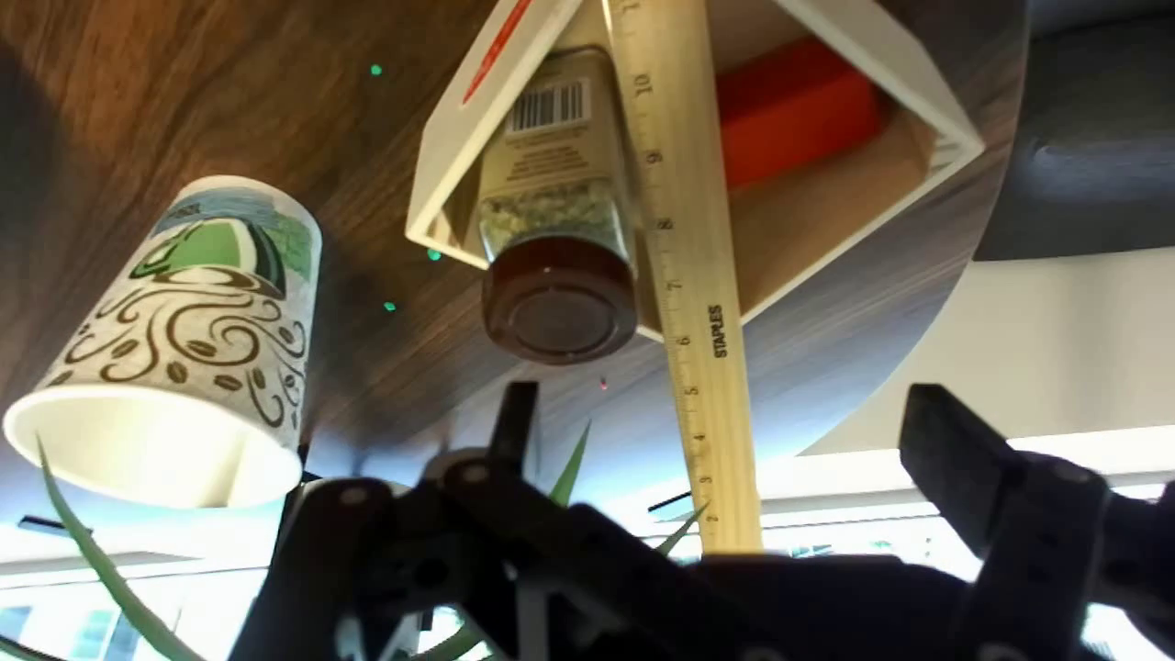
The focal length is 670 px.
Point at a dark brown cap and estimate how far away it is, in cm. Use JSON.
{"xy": [556, 285], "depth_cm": 17.4}
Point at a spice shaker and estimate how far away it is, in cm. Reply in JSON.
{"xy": [556, 207], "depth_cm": 18.8}
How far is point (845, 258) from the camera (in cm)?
33.2
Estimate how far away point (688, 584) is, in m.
0.080
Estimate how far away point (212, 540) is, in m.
0.628
